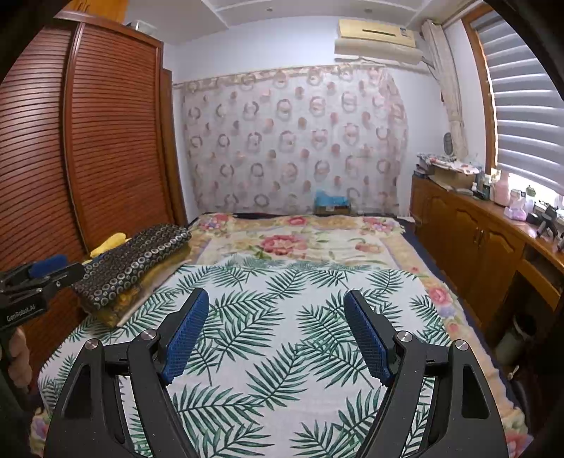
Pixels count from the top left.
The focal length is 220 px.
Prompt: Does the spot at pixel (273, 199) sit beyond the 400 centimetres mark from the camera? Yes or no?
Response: No

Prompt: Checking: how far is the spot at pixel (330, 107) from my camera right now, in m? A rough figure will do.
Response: The depth is 1.77 metres.

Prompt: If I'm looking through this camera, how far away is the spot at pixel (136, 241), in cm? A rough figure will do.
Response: Maybe 48 centimetres.

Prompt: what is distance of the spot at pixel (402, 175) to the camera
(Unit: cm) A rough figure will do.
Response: Estimated at 190 centimetres.

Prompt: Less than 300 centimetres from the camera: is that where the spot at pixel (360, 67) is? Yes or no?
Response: Yes

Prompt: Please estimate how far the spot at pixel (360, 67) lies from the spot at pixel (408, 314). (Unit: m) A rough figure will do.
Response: Around 2.21 metres, point to point.

